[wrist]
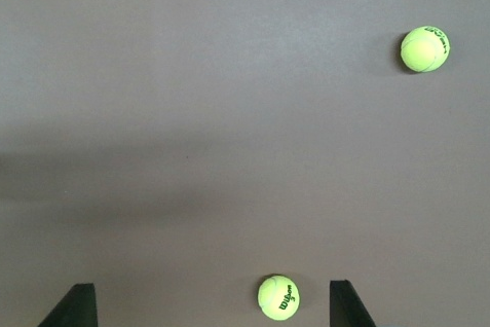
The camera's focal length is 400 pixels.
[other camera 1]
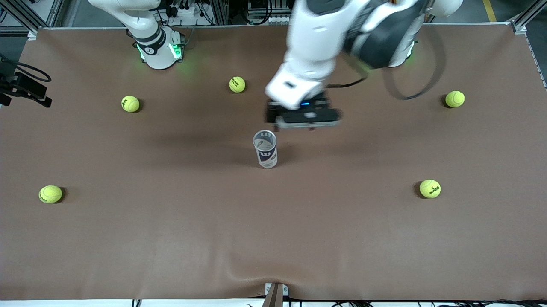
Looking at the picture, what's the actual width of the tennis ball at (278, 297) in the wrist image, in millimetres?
71 mm
